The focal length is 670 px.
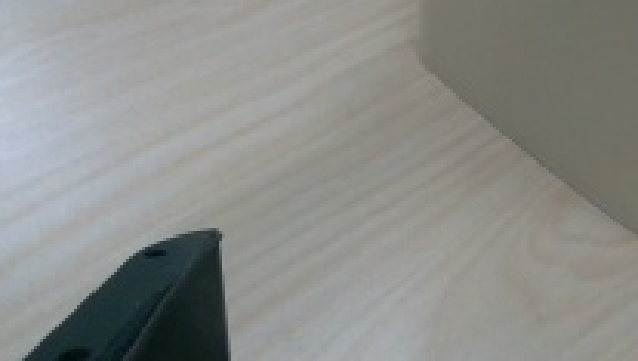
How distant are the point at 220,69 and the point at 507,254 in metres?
0.127

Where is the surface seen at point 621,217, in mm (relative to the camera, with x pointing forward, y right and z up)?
(205, 98, -12)

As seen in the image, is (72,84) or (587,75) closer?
(587,75)

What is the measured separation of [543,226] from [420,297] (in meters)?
0.049

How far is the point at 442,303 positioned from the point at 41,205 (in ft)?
0.408

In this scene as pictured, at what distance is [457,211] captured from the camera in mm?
211

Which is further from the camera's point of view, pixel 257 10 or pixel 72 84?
pixel 257 10

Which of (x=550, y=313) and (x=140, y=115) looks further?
(x=140, y=115)

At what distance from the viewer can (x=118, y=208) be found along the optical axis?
21.4 centimetres

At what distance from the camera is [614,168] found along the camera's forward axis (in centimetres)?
19.7

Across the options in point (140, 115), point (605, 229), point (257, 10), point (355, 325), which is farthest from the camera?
point (257, 10)

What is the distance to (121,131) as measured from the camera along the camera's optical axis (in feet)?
0.777

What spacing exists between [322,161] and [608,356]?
0.358ft

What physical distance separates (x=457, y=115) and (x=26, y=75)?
154mm

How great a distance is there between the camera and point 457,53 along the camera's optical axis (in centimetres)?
23.7

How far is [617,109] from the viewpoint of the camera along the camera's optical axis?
18.5 cm

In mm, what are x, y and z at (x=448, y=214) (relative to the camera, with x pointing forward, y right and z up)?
(210, 42, -11)

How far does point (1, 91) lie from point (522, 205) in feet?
0.599

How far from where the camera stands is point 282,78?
0.834 feet

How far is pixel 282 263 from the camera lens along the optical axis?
0.653 ft

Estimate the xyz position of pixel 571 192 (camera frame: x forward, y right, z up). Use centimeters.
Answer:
(21.6, 8.5, -0.4)

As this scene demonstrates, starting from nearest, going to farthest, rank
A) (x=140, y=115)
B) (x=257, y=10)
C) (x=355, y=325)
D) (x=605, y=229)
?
(x=355, y=325)
(x=605, y=229)
(x=140, y=115)
(x=257, y=10)

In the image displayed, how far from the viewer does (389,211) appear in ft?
0.695
